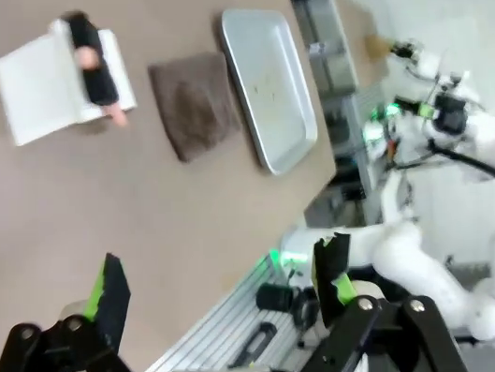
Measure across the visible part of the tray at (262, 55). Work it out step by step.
Real size: about 37.2 cm
Edge pixels: (249, 10), (294, 164)
Size in the image = sqrt((294 - 249)^2 + (164 - 10)^2) = 160 px
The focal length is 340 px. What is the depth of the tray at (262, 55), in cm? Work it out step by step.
Depth = focal length * real size / size in the image = 340 * 37.2 / 160 = 79.1 cm
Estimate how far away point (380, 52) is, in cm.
223.8
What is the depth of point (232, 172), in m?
0.63
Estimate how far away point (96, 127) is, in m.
0.42
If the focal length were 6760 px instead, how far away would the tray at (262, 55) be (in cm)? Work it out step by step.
Depth = focal length * real size / size in the image = 6760 * 37.2 / 160 = 1571.7 cm
